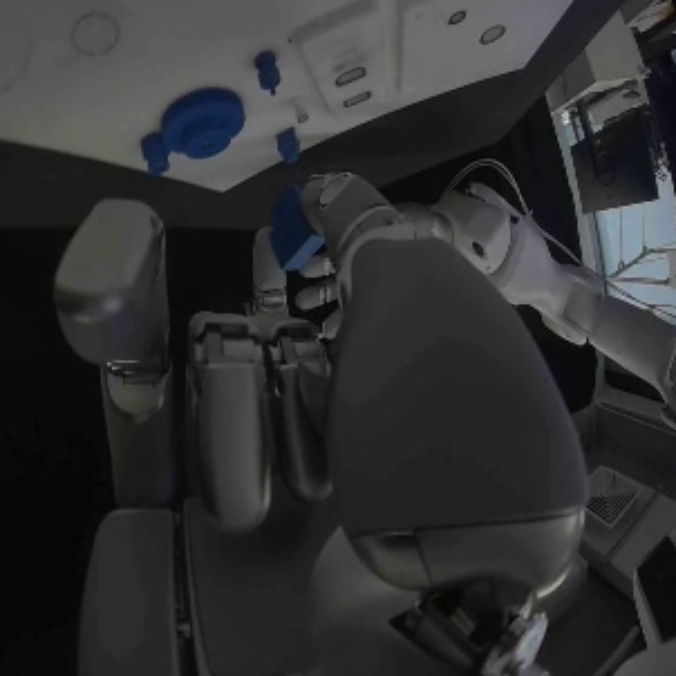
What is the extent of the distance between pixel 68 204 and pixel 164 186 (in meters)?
0.100

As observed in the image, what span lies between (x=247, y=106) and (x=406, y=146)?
1.034ft

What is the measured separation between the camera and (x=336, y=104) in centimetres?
22.1

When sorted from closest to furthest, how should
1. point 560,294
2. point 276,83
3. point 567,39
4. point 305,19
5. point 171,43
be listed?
point 171,43
point 305,19
point 276,83
point 567,39
point 560,294

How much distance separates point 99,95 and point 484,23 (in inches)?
10.15

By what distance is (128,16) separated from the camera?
0.080m

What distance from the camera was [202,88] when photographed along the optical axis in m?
0.151

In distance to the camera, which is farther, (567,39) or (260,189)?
(260,189)

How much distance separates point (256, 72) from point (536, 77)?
14.10 inches

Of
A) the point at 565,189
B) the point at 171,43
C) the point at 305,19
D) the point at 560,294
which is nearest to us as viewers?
the point at 171,43

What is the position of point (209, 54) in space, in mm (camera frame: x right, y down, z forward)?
(-73, -125, 127)

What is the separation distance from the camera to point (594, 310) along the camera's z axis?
0.421 m

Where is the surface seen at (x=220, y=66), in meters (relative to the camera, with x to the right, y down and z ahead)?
(-0.071, -0.128, 0.140)

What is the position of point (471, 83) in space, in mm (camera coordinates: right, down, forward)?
(153, -225, 268)

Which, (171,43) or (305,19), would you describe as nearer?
(171,43)

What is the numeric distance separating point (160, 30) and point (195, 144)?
8.5cm

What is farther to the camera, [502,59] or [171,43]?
[502,59]

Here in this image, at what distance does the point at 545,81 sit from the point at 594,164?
4.118ft

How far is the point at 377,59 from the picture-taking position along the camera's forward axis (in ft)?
0.572

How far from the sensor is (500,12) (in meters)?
0.140

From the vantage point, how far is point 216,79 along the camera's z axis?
150mm

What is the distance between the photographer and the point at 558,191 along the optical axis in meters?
1.040

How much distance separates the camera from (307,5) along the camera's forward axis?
0.391 feet
